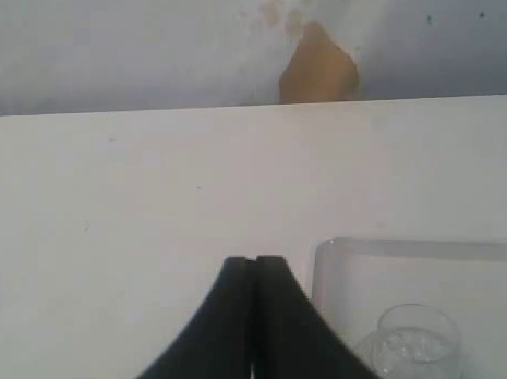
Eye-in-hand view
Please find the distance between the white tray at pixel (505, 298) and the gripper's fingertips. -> Around 31.8 centimetres, I'd say.
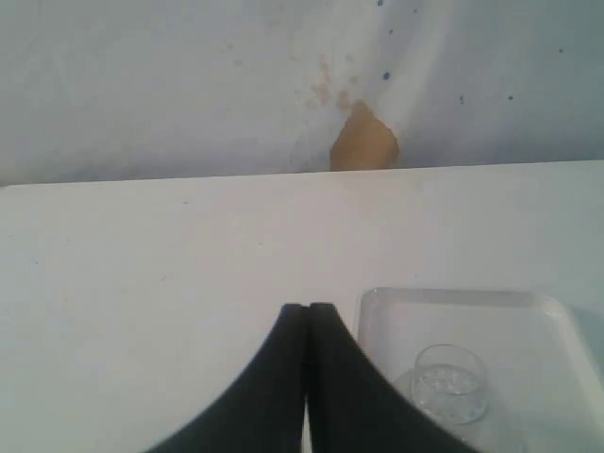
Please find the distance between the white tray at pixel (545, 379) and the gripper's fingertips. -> Around 29.5 centimetres, I'd say.
